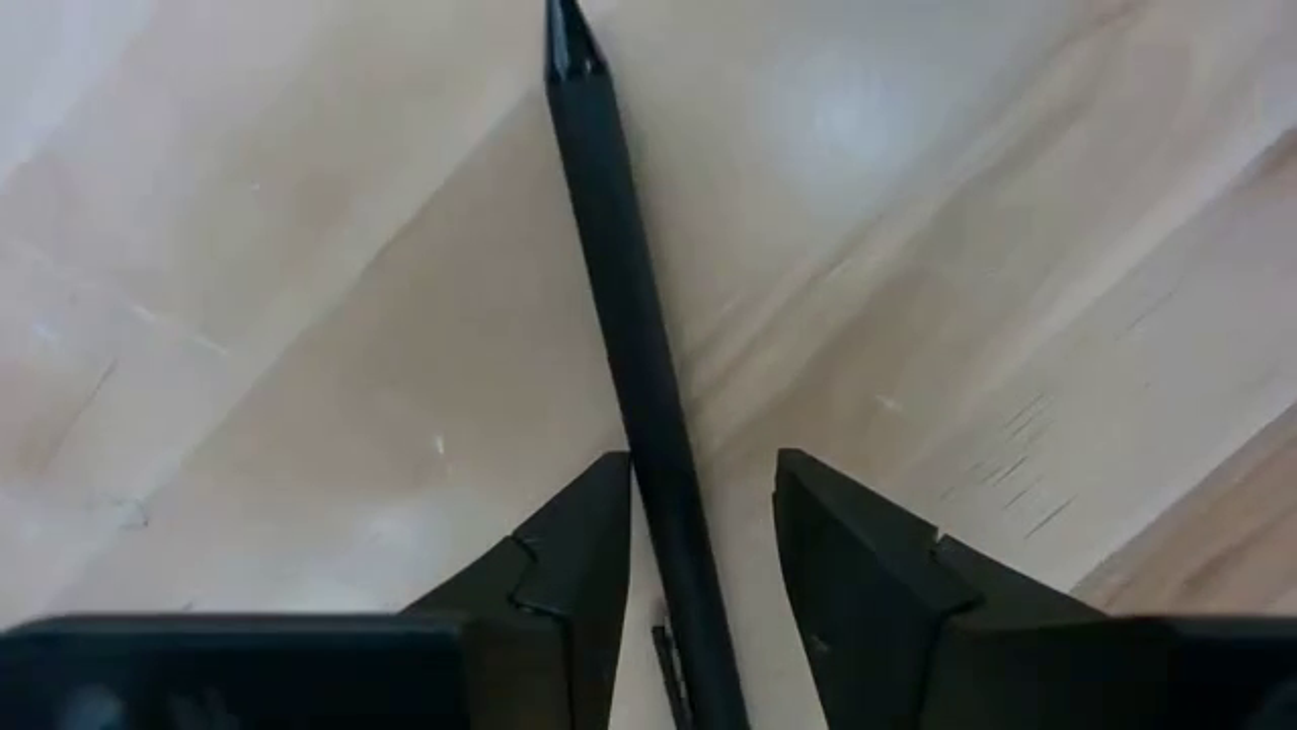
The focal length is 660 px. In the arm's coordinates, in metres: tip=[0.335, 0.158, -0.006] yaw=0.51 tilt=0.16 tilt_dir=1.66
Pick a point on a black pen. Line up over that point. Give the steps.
Black pen: at (578, 82)
Where the gripper would land: (708, 473)
Gap right in the picture ≈ -0.021 m
Gap up in the picture ≈ 0.062 m
Picture right, in the arm's axes = (cos(yaw), sin(yaw)) = (cos(0.51), sin(0.51)) = (0.873, 0.488)
Picture up, in the arm's axes = (-sin(yaw), cos(yaw)) = (-0.488, 0.873)
Move = gap right · picture right + gap up · picture up = -0.021 · (0.873, 0.488) + 0.062 · (-0.488, 0.873) = (-0.049, 0.044) m
New position = tip + move = (0.335, 0.158) + (-0.049, 0.044) = (0.286, 0.202) m
Length of the move = √((-0.049)² + 0.044²) = 0.066 m
Lined up before moving (within 0.02 m)? 0.066 ≥ 0.02, so no
